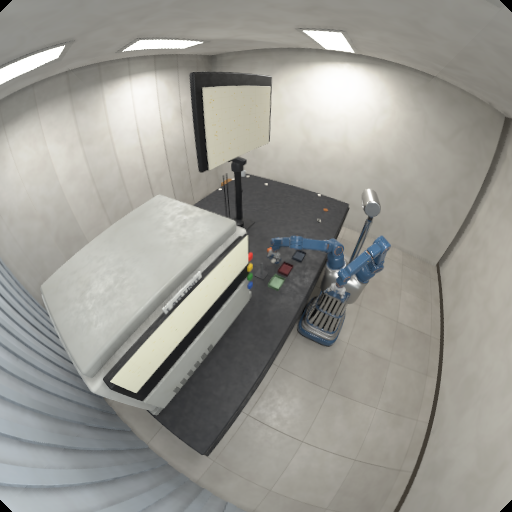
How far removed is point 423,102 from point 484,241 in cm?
205.5

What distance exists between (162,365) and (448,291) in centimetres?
383.6

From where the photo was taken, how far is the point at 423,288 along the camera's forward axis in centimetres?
266.5

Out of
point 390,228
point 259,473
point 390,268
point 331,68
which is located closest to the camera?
point 259,473

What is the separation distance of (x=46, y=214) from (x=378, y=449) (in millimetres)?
4574

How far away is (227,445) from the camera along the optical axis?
1.40m

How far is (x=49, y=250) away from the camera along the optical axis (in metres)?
1.88

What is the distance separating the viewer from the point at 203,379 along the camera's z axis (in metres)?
1.22

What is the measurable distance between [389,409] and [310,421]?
902mm

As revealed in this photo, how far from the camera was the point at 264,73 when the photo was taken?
8.439ft

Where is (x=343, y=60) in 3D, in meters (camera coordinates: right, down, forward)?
(1.220, -2.726, 1.896)

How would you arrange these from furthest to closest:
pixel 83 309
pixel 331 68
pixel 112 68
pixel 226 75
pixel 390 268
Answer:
pixel 390 268 > pixel 331 68 > pixel 112 68 > pixel 226 75 > pixel 83 309

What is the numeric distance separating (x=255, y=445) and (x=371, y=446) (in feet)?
3.83

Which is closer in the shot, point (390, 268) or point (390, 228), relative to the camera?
point (390, 268)

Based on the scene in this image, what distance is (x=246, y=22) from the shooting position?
1.12m

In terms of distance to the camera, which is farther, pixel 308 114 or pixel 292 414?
pixel 308 114

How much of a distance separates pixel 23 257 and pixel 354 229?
5.20 m

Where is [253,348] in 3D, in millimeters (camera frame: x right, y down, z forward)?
(-17, 647, 1396)

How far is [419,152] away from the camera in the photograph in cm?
216.9

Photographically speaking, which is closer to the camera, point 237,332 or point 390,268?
point 237,332

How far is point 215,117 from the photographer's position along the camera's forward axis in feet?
3.96

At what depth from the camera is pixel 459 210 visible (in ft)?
7.24

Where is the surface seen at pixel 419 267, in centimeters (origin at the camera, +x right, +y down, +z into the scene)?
(288.4, 20.3, 298.7)
